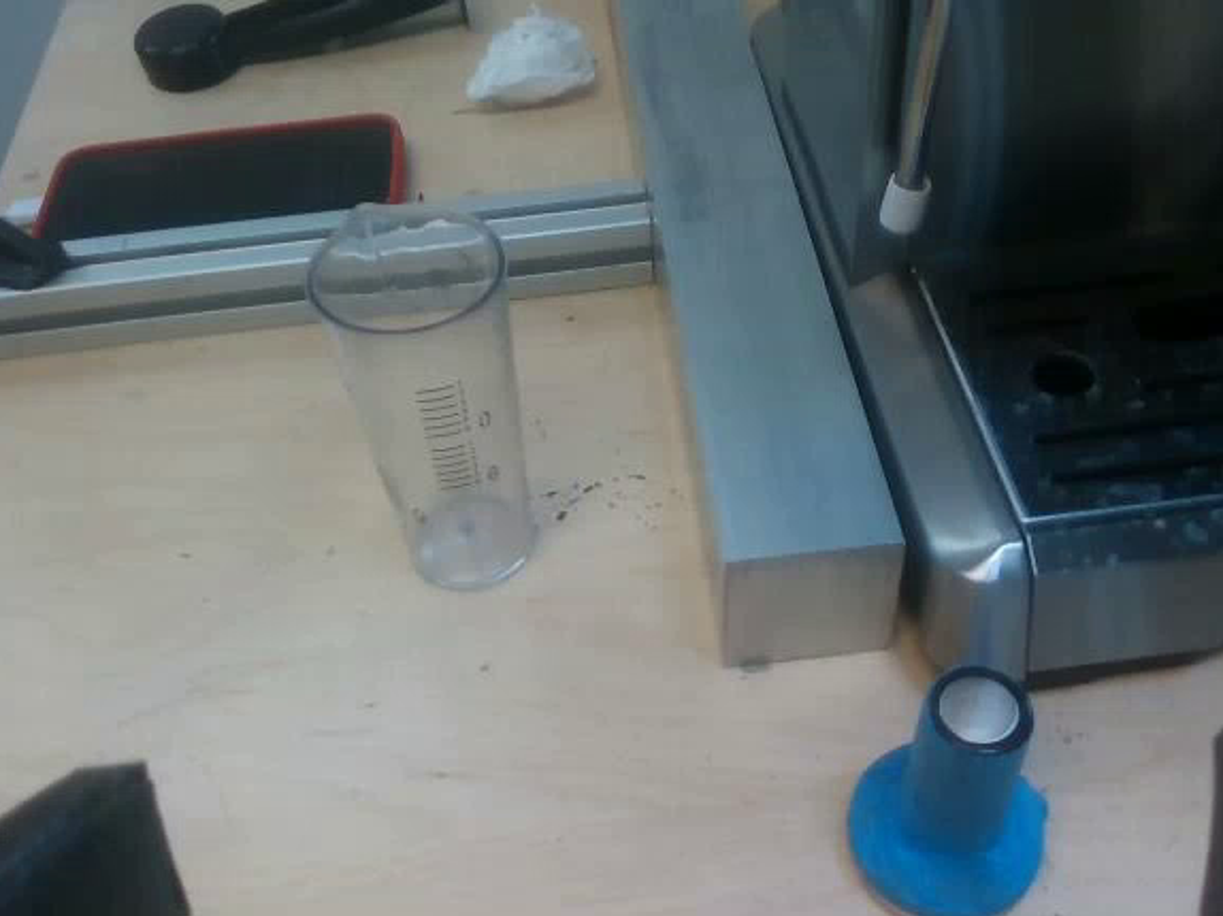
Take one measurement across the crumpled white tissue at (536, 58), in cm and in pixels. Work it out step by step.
Real size ≈ 5.2 cm
Opposite edges: (480, 58), (595, 58)
Size in pixels = 595 - 480 = 115 px
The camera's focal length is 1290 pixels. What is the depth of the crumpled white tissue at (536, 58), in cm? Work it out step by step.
Depth = focal length × real size / size in pixels = 1290 × 5.2 / 115 = 58.3 cm
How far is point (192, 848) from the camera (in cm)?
36.1
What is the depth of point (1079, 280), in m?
0.410
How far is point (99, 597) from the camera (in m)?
0.421
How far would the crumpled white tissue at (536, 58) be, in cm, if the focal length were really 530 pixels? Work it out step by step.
Depth = focal length × real size / size in pixels = 530 × 5.2 / 115 = 24.0 cm
